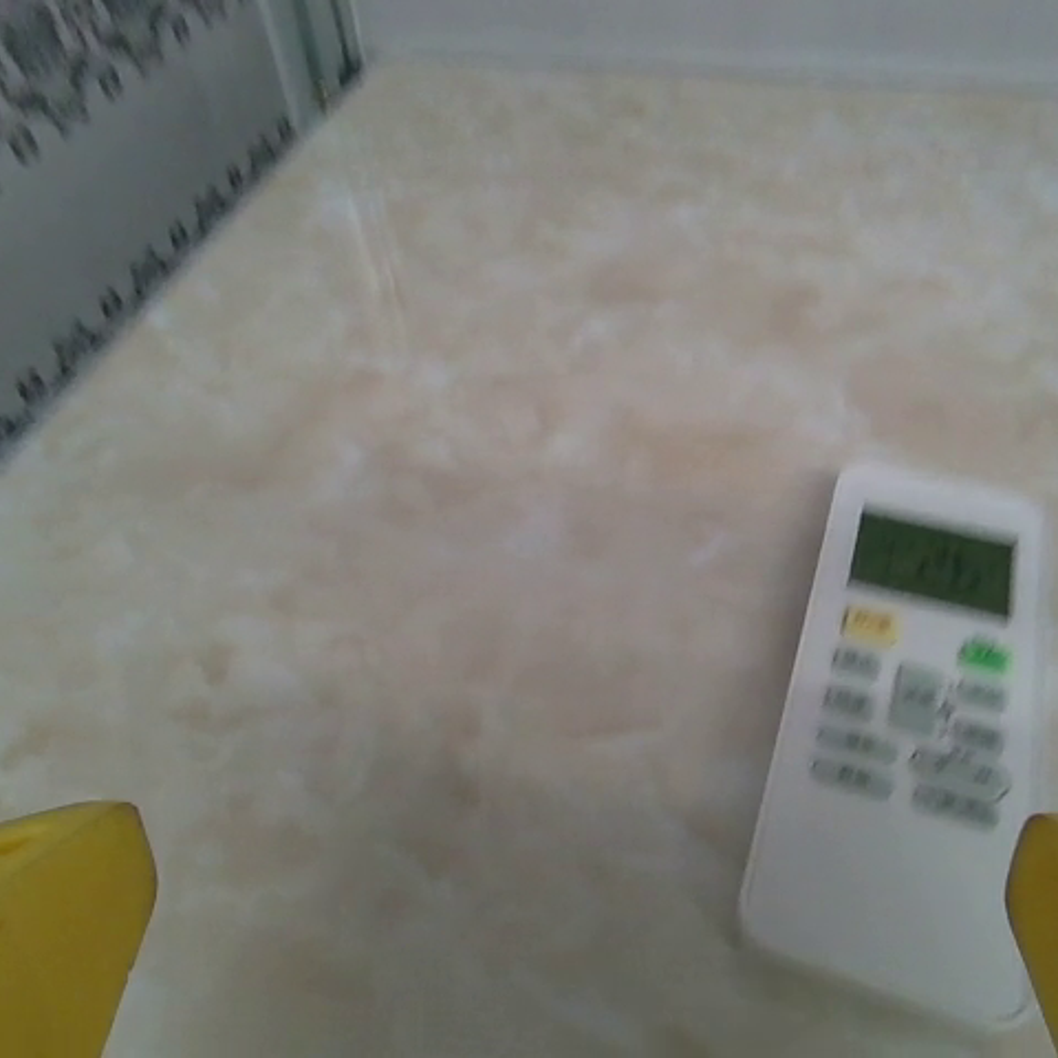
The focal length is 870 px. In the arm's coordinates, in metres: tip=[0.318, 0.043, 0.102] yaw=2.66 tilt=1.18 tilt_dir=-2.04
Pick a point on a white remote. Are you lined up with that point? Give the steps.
White remote: pixel (902, 781)
Spot straight below the gripper: (588, 1045)
Gap right in the image ≈ 0.065 m
Gap up in the image ≈ 0.044 m
Image right, in the arm's axes = (cos(yaw), sin(yaw)) = (cos(2.66), sin(2.66)) = (-0.886, 0.463)
Image up, in the arm's axes = (-sin(yaw), cos(yaw)) = (-0.463, -0.886)
Move = gap right × image right + gap up × image up = 0.065 × (-0.886, 0.463) + 0.044 × (-0.463, -0.886) = (-0.078, -0.009) m
Goal = tip + move = (0.318, 0.043) + (-0.078, -0.009) = (0.240, 0.034) m
Length of the move = √((-0.078)² + (-0.009)²) = 0.079 m
Lined up (within 0.02 m)? 0.079 ≥ 0.02, so no
